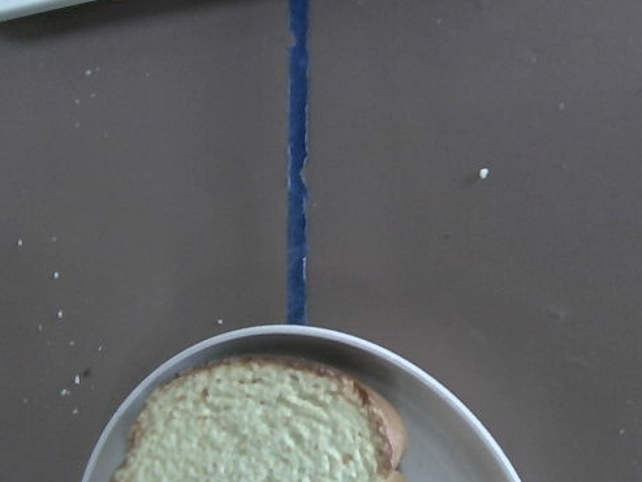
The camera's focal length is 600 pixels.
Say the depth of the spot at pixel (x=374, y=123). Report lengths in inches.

10.2 inches

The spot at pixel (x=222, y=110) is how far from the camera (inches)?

11.2 inches

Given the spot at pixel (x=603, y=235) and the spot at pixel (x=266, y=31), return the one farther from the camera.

The spot at pixel (x=266, y=31)

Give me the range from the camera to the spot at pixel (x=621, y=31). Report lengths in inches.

8.9 inches

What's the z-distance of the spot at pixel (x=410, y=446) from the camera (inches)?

9.4 inches

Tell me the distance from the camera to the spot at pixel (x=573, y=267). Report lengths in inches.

8.9 inches

